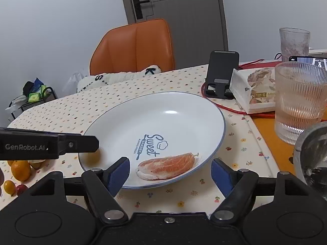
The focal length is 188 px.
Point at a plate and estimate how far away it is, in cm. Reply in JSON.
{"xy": [164, 111], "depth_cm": 32.1}
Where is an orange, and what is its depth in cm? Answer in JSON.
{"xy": [21, 170], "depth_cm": 23.3}
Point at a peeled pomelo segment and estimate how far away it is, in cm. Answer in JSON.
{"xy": [166, 170], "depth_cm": 19.8}
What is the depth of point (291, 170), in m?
0.188
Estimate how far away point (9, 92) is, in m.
1.694
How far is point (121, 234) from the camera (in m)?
0.047
